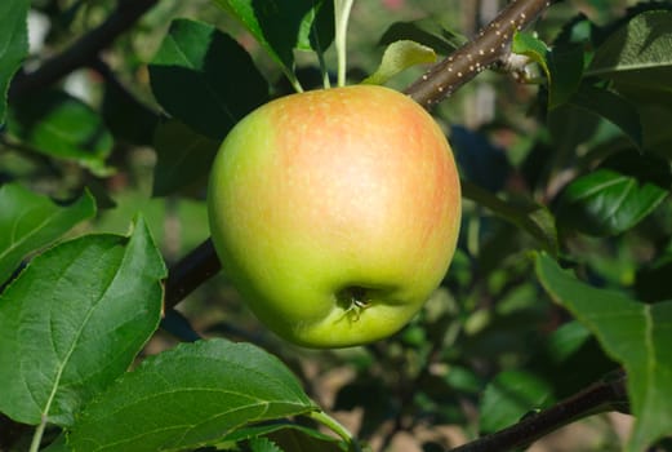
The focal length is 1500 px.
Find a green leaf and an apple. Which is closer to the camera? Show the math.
Green leaf: at (205, 78), depth ≈ 51.8 cm
Apple: at (334, 212), depth ≈ 41.4 cm
Compare the depths: 41.4 < 51.8
Closer to the camera: apple
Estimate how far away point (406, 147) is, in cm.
42.6
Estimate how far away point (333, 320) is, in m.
0.44
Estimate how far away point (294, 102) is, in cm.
43.4
